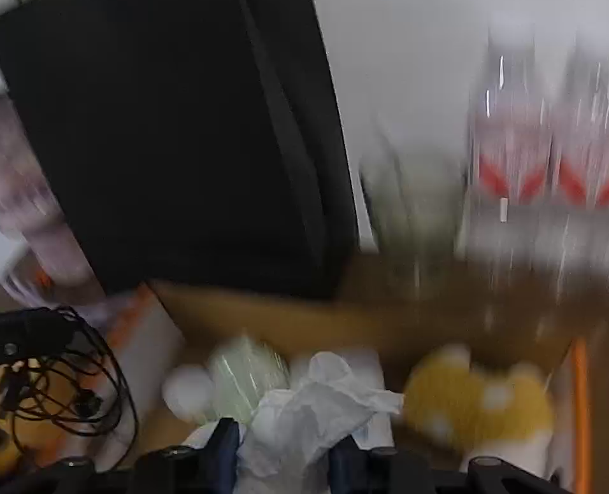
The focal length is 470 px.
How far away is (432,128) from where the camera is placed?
38.0cm

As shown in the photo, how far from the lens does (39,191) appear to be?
0.432 m

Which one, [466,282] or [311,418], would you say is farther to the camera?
[466,282]

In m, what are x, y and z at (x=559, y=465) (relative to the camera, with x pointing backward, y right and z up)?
(-0.232, 0.156, -0.124)

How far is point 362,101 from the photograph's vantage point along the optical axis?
0.382 meters

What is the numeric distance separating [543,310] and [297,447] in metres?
0.336

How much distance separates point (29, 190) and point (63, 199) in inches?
2.25

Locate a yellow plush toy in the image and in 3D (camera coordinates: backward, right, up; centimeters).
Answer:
[478, 405], at (-26.5, 10.8, -9.4)

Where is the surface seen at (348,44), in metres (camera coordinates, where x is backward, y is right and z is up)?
(-0.351, 0.036, 0.161)

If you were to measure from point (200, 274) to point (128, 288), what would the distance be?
10.5 cm

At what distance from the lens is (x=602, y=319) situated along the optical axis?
0.353m

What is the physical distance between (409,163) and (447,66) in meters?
0.092

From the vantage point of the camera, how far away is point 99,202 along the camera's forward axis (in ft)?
1.297

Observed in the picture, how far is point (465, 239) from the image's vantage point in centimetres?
40.2

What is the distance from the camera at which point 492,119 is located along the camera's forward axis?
31.3cm

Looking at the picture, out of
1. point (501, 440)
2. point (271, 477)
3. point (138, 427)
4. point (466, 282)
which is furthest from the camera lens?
point (466, 282)

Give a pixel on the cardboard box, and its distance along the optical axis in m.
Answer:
(280, 304), 0.337 m

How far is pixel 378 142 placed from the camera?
40.3 centimetres

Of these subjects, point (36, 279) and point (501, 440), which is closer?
point (501, 440)
